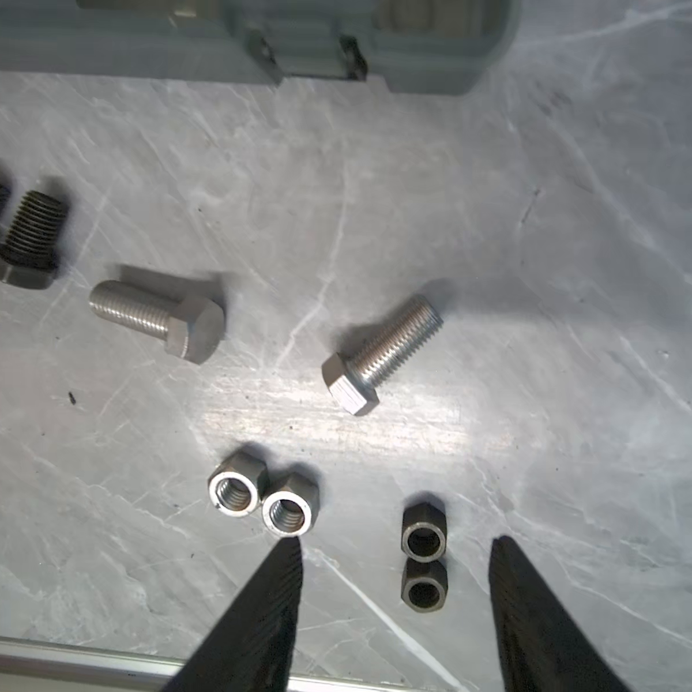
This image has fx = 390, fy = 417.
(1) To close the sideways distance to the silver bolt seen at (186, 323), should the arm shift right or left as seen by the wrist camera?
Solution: left
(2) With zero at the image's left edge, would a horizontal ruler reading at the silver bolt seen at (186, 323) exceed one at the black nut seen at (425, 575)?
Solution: no
